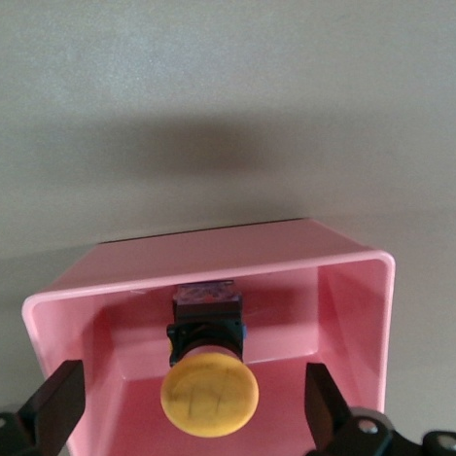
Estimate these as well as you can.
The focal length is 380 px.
Estimate the distance from the camera to the pink bin at [368, 292]. A rough figure will do. Say it as you would aloud.
Answer: seven inches
how far left or right do the fingers have to go to be in line with the pink bin at [368, 292]
A rough figure will do. Say it as you would aloud.
Answer: right: three inches
distance camera the yellow button at [210, 392]
A rough figure will do. Say it as you would aloud.
Answer: six inches
